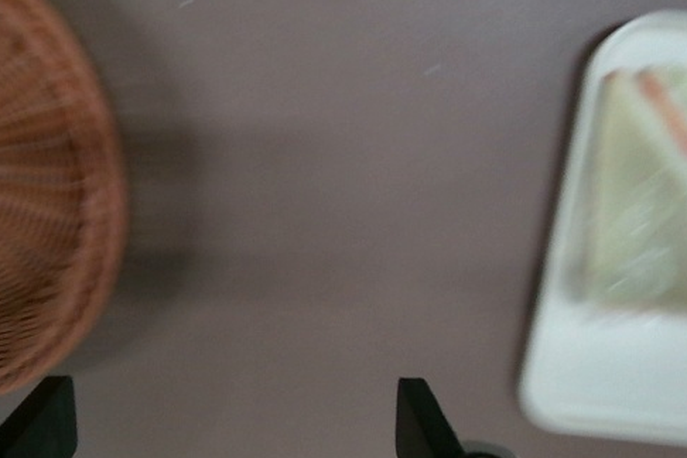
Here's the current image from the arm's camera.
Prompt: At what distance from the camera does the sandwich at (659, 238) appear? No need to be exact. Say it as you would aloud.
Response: thirty-three centimetres

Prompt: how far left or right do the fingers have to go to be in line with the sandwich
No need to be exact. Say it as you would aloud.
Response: right by twenty-four centimetres

